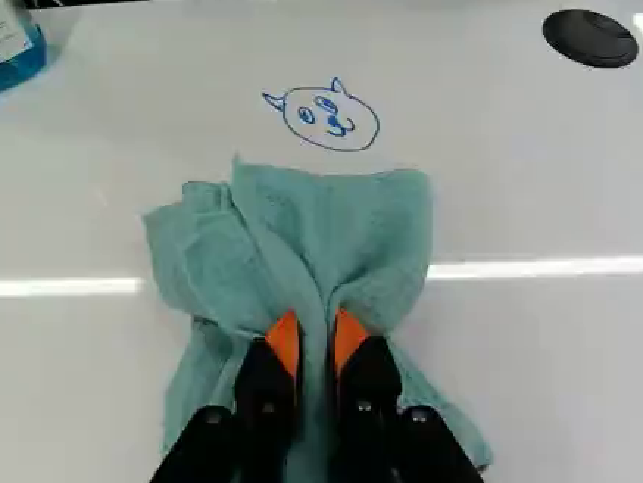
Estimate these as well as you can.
Query: Tell me if the blue cat-like face drawing at pixel 330,120 is beyond 20 cm from the camera.
Result: yes
Query: Tell me which of point 567,137 and the tabletop at pixel 8,415 is more distant from the lens. Use a full sentence.
Result: From the camera's viewpoint, the farther of point 567,137 and the tabletop at pixel 8,415 is point 567,137.
Query: Which is nearest the camera out of the green towel at pixel 337,226 and point 80,152? Use a full sentence.
Result: Of point 80,152 and the green towel at pixel 337,226, the one nearer the lens is the green towel at pixel 337,226.
Query: Are the camera and point 147,283 less than 10 cm apart?
Result: no
Query: Of the two, point 446,22 and point 22,96, which one is farther back? Use a full sentence.
Result: When point 446,22 and point 22,96 are compared by camera distance, the farther is point 446,22.
Query: Which one is closer up, the black round cap at pixel 590,36 or point 19,196? Use a full sentence.
Result: The nearer to the camera, of the black round cap at pixel 590,36 and point 19,196, is point 19,196.
